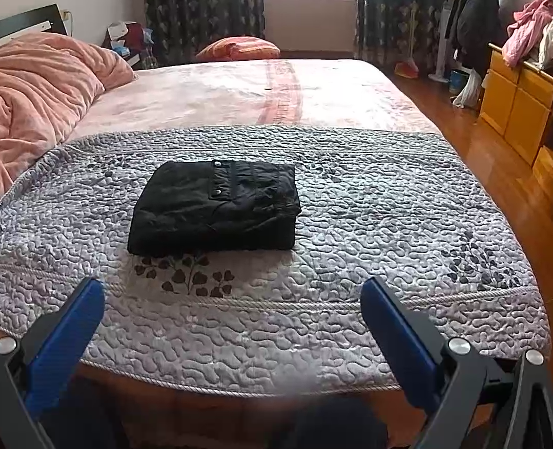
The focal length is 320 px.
Depth order question: does the point at [134, 219] come after the point at [40, 84] going away from the camera? Reply YES or NO.
Answer:
NO
Camera distance of the point at [99, 79]? Use inches.
Answer:
Its depth is about 46.3 inches.
From the viewpoint of this shot, is the point at [103, 64] under 100 inches away? Reply YES or NO.
Answer:
YES
Assess if the point at [133, 225] is at a larger distance from the camera than the point at [381, 160]. Reply YES or NO.
Answer:
NO
Estimate the real-world distance between the point at [103, 64] and the point at [40, 84]. Use inches.
Answer:
Looks like 19.8 inches.
